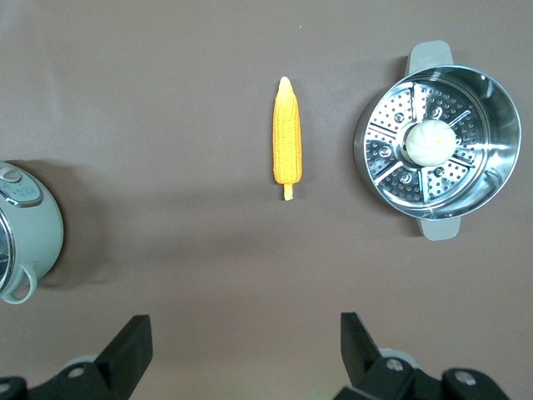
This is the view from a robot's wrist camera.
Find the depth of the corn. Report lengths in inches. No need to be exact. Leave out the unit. 21
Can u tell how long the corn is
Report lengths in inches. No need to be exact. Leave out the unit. 8
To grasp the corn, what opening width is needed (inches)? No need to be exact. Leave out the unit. 2
